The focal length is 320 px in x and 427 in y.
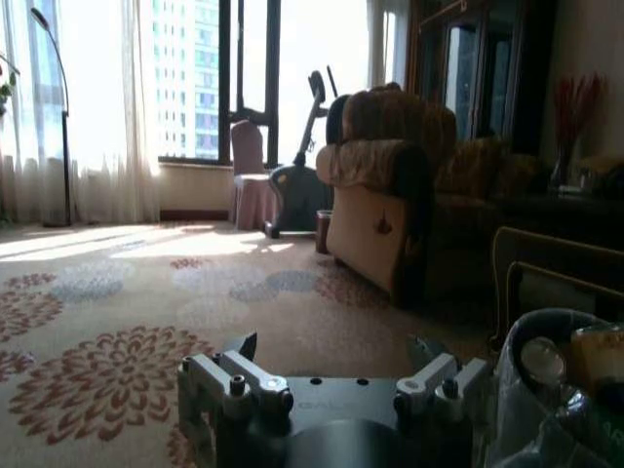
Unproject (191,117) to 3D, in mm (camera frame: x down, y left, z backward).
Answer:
(-1048, 1449, -3683)

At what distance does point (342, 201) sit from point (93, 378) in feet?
5.329

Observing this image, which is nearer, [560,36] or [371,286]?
[371,286]

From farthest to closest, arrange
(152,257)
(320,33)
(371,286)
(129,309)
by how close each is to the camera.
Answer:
(320,33) > (152,257) > (371,286) > (129,309)

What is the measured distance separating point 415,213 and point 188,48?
10.277 feet

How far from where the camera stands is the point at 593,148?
266.7cm

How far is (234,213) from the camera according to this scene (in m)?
3.586

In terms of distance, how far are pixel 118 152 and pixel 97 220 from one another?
0.568 metres

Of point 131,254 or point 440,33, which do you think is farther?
point 440,33

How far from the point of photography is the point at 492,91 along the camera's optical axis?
11.880 feet

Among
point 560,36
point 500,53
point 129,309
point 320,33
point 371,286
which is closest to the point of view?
point 129,309

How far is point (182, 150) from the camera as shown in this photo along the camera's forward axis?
368.2 cm

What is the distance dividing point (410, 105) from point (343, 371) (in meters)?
1.750

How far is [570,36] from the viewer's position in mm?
2858

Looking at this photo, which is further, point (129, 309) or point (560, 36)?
point (560, 36)

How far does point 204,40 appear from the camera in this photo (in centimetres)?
363.9

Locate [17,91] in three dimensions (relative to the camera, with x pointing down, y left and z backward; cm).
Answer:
(-99.7, 272.1, -287.2)

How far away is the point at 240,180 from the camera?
3458 mm

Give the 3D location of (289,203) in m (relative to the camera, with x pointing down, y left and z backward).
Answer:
(-0.260, 0.272, -3.243)

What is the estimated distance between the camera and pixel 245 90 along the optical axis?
3.884 m

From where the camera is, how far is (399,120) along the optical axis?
7.533ft

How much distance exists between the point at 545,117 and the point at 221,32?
11.670ft

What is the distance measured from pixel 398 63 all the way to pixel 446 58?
622 millimetres
